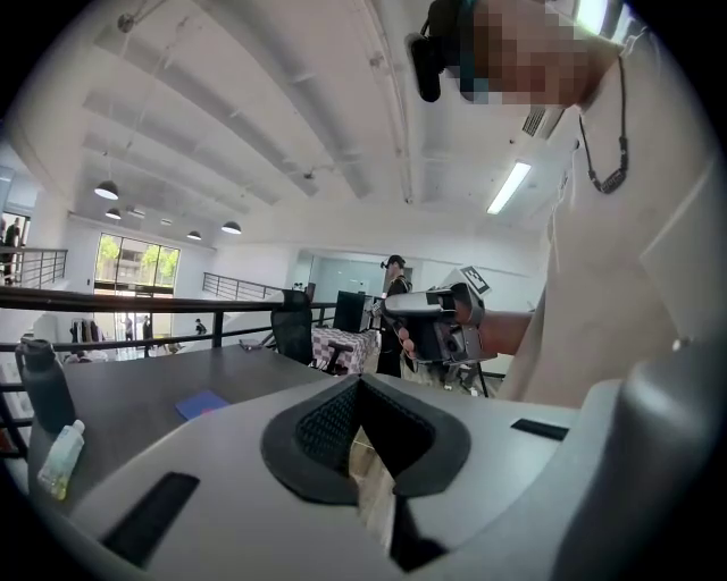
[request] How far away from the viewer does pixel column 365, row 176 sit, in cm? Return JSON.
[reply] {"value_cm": 318.7}
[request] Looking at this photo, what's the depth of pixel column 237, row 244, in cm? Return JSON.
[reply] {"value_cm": 517.0}
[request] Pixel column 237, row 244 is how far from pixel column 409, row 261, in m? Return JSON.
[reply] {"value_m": 5.650}
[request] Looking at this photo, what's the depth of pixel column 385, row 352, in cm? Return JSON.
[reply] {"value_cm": 182.6}
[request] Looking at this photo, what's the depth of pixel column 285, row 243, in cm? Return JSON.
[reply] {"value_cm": 450.1}
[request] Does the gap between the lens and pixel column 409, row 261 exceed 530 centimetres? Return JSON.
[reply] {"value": false}
